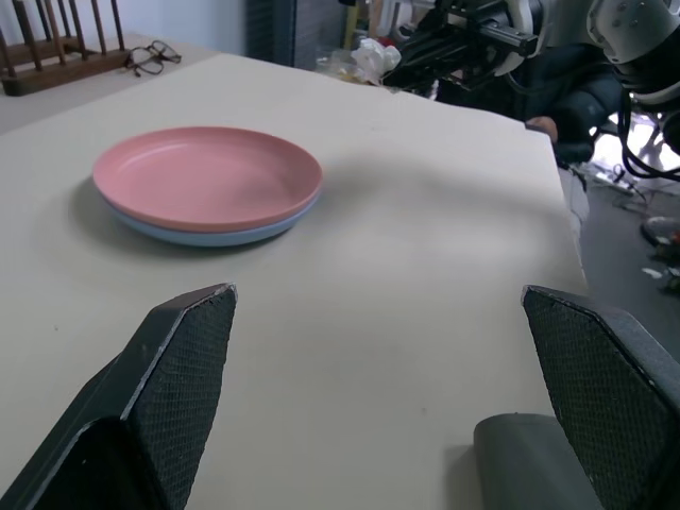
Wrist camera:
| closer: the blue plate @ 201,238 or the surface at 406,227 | the blue plate @ 201,238 |
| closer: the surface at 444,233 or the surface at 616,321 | the surface at 616,321 |
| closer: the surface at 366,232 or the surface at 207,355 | the surface at 207,355 |
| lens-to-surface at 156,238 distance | 0.329 m |
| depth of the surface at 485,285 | 0.337 m |
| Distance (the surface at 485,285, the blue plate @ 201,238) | 0.223 m |
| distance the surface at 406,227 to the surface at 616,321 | 0.318 m |
